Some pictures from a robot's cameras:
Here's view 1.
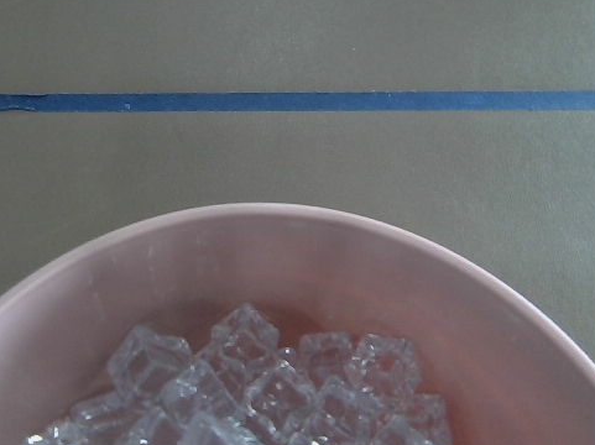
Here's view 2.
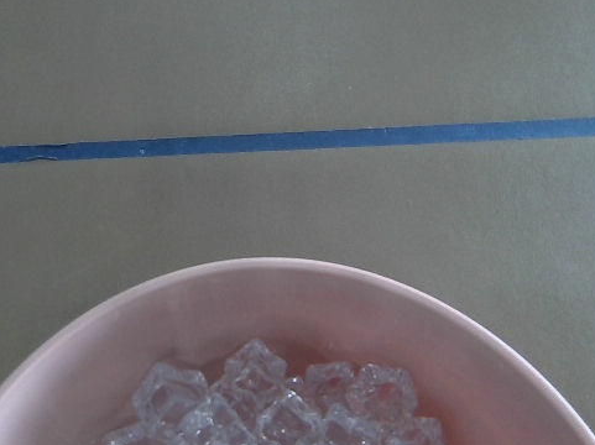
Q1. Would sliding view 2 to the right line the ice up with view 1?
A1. No.

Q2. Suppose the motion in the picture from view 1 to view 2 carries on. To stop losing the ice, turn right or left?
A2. Right.

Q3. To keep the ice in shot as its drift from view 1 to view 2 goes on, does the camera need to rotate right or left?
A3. Right.

